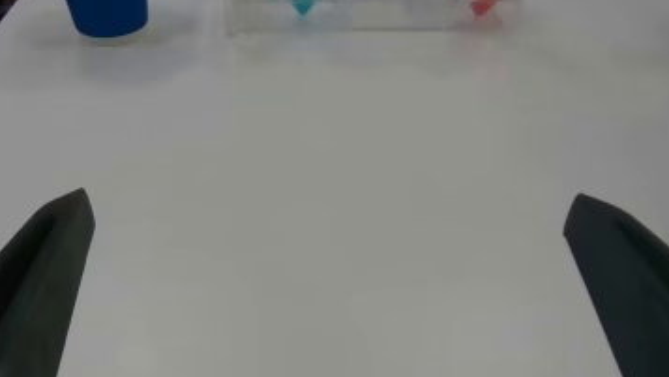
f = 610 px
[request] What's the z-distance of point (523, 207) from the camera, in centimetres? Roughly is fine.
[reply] 35 centimetres
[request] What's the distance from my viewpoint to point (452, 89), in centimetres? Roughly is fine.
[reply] 45 centimetres
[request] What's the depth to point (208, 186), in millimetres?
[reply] 347 millimetres
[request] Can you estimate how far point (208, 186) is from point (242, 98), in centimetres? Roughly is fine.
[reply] 10 centimetres
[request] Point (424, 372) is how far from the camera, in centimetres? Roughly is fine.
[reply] 26 centimetres
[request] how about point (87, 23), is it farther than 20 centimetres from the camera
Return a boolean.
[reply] true
